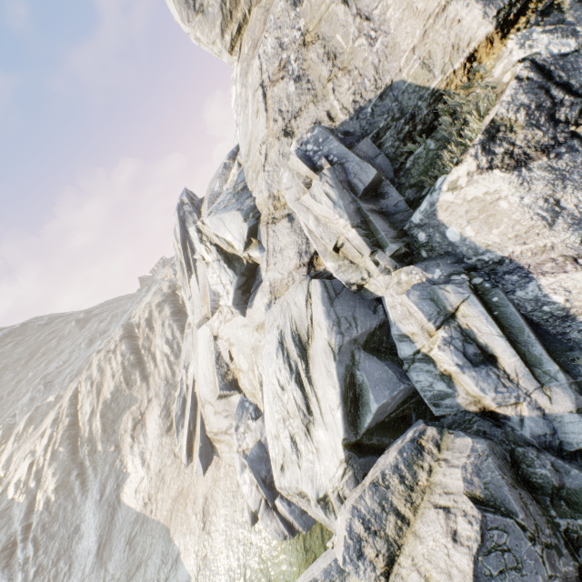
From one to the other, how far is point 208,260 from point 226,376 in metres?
5.69

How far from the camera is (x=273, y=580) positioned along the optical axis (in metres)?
9.02

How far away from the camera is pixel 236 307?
12.4 metres

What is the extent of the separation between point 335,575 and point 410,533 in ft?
14.0

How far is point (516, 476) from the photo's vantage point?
13.6 feet

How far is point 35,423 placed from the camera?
125 ft

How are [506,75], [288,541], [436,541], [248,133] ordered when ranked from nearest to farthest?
[436,541] < [506,75] < [288,541] < [248,133]

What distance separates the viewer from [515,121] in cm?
468

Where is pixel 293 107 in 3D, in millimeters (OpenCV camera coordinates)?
(71, -5761, 9148)

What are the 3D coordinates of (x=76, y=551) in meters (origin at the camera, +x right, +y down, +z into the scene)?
(-14.33, 17.43, 19.47)

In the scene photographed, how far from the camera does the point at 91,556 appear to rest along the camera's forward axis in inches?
719

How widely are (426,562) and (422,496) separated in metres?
0.85

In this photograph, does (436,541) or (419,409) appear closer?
(436,541)

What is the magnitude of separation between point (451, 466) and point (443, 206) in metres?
4.50

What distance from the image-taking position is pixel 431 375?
575 cm

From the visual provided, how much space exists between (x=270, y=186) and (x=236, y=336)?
6.81 meters

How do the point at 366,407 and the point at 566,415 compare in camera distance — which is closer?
the point at 566,415

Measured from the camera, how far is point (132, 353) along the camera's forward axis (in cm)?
3175

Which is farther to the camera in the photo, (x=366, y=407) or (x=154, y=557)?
(x=154, y=557)

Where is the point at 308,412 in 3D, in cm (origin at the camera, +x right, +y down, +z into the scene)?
(45, 307, 736)

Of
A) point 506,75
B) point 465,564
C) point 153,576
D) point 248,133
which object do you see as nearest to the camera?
point 465,564

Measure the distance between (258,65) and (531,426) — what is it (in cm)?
1254

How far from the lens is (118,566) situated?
16375mm
